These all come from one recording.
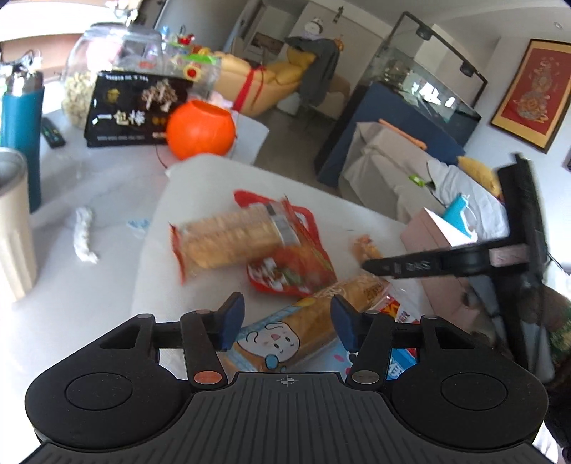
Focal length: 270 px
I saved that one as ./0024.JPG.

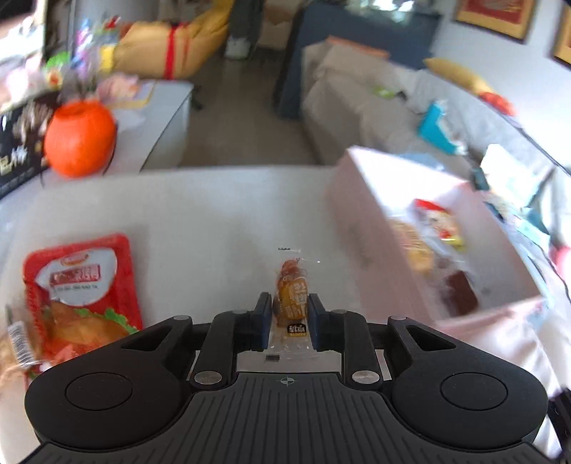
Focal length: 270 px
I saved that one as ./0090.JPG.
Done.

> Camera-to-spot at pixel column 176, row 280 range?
18.4 centimetres
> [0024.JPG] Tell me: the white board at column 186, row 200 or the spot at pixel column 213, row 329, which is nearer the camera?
the spot at pixel column 213, row 329
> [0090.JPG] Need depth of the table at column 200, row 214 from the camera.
23.5 centimetres
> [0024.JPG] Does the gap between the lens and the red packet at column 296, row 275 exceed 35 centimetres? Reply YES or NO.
NO
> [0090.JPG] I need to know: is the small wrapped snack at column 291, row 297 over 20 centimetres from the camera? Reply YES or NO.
NO
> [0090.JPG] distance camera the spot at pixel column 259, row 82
237.9 centimetres
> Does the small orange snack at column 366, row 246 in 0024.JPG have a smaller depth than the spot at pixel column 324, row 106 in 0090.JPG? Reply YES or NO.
YES
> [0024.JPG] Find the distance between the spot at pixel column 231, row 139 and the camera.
52.9 centimetres
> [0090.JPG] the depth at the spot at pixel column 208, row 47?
129.7 centimetres
